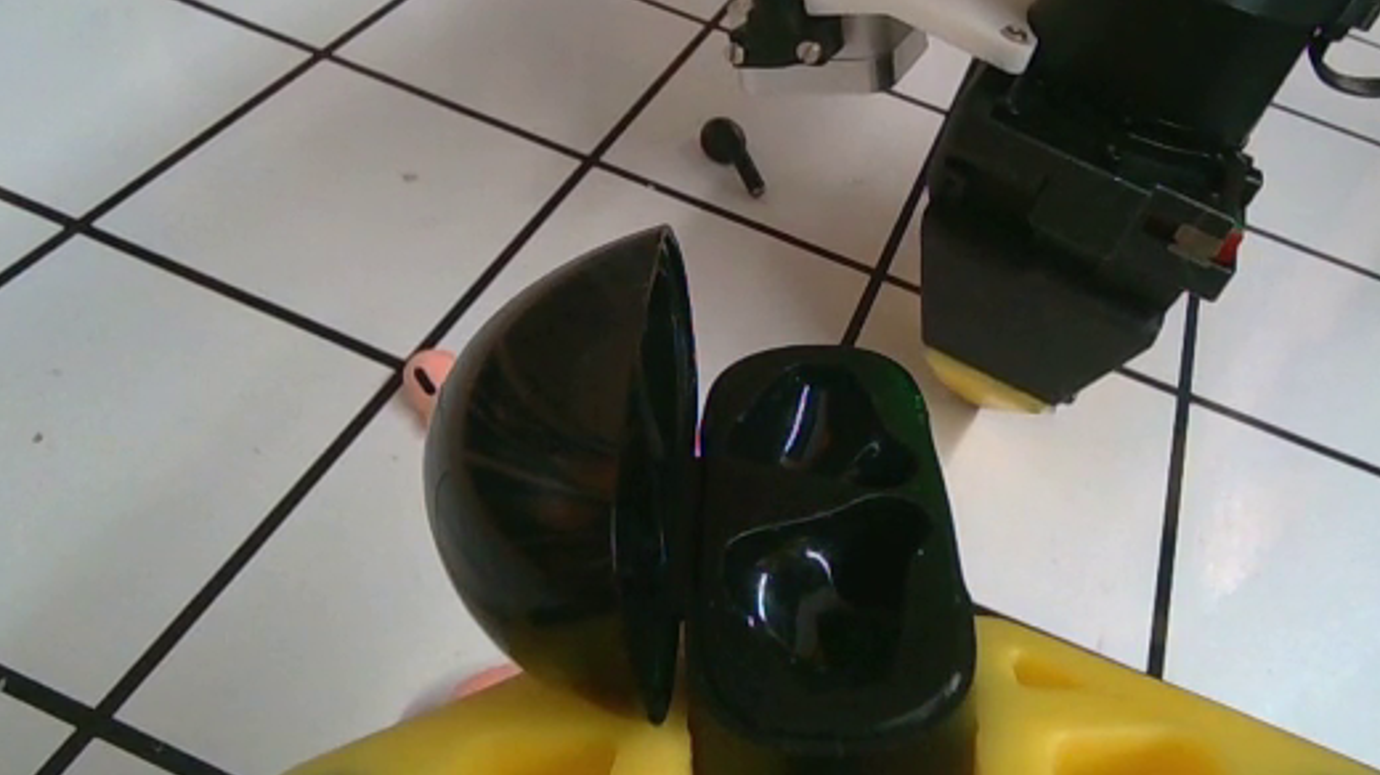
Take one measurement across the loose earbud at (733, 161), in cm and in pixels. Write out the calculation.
Real span ≈ 2.9 cm
Edges: (712, 118), (750, 194)
Span in pixels = √((750 - 712)² + (194 - 118)²) = 85 px
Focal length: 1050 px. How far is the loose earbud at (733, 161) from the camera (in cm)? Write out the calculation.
Depth = focal length · real span / span in pixels = 1050 · 2.9 / 85 = 35.8 cm
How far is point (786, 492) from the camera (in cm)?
8.3
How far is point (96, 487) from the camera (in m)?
0.229
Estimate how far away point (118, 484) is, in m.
0.231
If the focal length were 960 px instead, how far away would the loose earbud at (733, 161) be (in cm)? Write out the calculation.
Depth = focal length · real span / span in pixels = 960 · 2.9 / 85 = 32.8 cm
